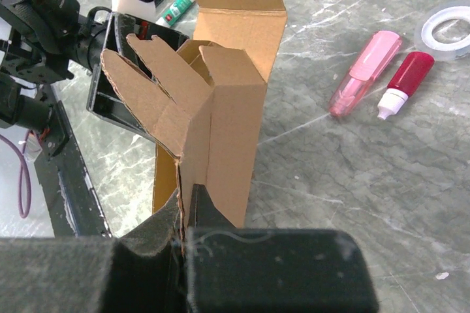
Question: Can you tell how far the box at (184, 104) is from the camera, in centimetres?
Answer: The camera is 13.4 centimetres from the box at (184, 104).

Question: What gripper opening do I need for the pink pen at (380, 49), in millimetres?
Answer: I'd say 24 millimetres.

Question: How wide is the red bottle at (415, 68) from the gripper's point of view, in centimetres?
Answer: 2.0 centimetres wide.

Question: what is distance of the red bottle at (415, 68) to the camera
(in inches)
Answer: It's about 9.0 inches away.

